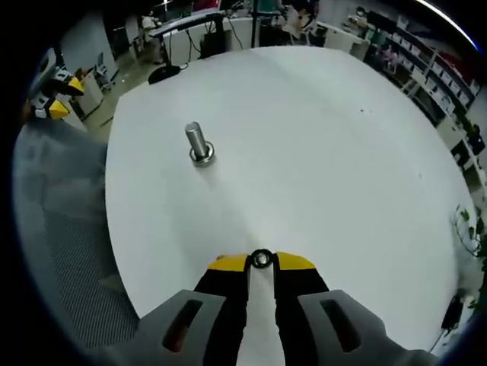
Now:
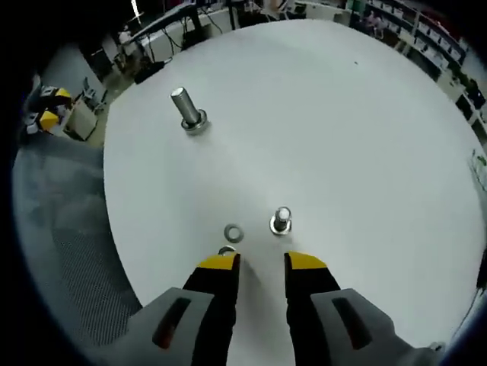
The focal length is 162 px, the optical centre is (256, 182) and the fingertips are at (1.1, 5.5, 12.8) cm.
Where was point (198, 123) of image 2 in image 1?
[206, 158]
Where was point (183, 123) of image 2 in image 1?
[192, 152]
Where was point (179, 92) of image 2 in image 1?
[194, 129]
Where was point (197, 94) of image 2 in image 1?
[206, 116]
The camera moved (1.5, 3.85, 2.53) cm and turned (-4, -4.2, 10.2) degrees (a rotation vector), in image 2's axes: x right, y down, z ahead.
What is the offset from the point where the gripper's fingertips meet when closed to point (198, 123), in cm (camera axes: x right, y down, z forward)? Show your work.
Same point in image 1: (206, 158)
Lens distortion: too large to triangulate
Depth ≈ 18.6 cm
Right of the camera ≈ -7.3 cm
Down from the camera ≈ -7.4 cm
Offset = (right, down, depth) - fingertips = (-7.3, -7.4, 18.6) - (1.1, 5.5, 12.8) = (-8.4, -12.9, 5.8) cm
If I closed now, would that point be between the fingertips? no
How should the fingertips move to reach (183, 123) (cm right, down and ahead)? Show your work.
Same point in image 1: (192, 152)
Lens distortion: too large to triangulate
Depth ≈ 19.1 cm
Right of the camera ≈ -9.8 cm
Down from the camera ≈ -8.0 cm
Offset = (right, down, depth) - fingertips = (-9.8, -8.0, 19.1) - (1.1, 5.5, 12.8) = (-10.9, -13.5, 6.3) cm
If I closed now, would that point be between the fingertips? no
